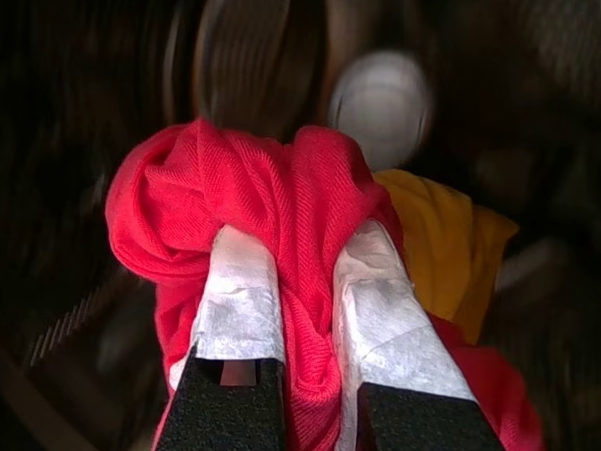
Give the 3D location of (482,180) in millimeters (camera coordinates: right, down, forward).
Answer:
(192, -47, 595)

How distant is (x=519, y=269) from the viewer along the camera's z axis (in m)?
0.592

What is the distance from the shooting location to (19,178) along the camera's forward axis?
1.275 ft

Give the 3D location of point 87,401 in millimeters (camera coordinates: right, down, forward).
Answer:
(-172, 141, 417)

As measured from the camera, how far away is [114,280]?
1.591 feet

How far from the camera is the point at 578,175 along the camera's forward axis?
1.742 ft

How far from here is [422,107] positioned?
59.4cm

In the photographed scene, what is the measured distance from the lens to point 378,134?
610 mm

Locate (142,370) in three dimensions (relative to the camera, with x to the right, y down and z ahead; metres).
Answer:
(-0.154, 0.140, 0.507)

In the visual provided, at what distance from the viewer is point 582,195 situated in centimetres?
52.6

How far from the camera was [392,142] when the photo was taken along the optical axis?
61.0 centimetres

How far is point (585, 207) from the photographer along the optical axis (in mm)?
522

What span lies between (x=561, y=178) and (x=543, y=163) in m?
0.023

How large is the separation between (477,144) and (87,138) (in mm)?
394

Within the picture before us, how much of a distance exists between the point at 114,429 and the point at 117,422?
0.011m
